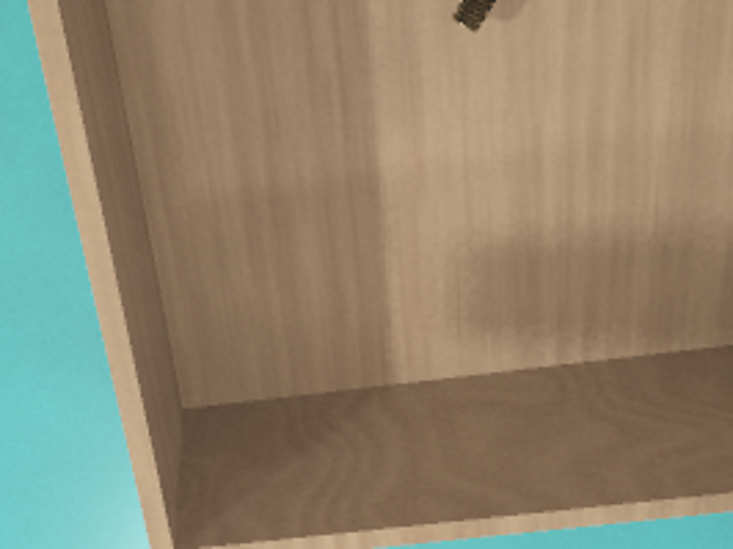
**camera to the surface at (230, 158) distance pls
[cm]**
15.8

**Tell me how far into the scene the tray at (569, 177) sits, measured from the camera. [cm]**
16.5

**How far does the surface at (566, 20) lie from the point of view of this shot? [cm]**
15.5

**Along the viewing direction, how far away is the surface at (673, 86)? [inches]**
6.3

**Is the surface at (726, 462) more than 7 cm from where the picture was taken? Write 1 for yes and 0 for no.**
1

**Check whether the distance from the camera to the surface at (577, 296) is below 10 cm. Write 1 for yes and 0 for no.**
0

